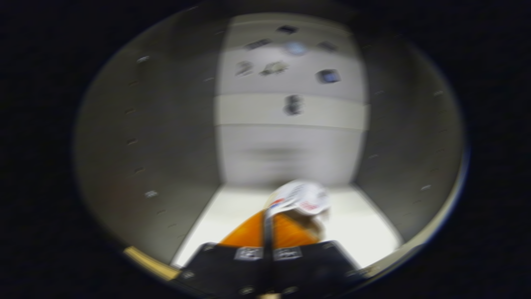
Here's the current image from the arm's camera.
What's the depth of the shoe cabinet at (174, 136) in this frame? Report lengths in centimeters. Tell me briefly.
About 14.1 centimetres.
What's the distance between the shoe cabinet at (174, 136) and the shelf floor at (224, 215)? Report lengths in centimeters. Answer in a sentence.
I'd say 17.3 centimetres.
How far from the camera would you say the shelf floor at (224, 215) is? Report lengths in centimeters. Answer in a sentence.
The camera is 21.3 centimetres from the shelf floor at (224, 215).
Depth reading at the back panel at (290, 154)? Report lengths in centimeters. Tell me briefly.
About 29.7 centimetres from the camera.
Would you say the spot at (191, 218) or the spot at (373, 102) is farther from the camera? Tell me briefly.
The spot at (373, 102), by depth.
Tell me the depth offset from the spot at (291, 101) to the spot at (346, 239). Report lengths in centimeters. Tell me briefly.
Approximately -11.0 centimetres.
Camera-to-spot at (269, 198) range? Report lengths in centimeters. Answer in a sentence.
The camera is 27.5 centimetres from the spot at (269, 198).
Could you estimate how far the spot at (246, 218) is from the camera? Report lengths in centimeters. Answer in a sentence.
I'd estimate 21.2 centimetres.
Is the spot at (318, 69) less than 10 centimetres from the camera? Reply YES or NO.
NO
